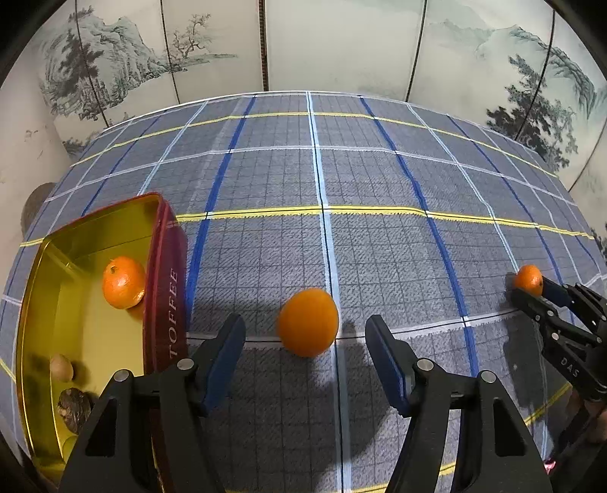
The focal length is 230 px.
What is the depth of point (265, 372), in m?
0.129
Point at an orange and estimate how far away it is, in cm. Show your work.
Pixel: (308, 322)
Edge pixels: (294, 294), (323, 353)
Size in pixels = √((323 − 294)² + (353 − 294)²) = 66 px
Physical size ≈ 3.7 cm
Depth = focal length × physical size / size in pixels = 230 × 3.7 / 66 = 12.9 cm
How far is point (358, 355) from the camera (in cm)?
13.6
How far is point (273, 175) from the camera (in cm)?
22.6
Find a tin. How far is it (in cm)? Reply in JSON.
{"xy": [167, 288], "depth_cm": 12.5}
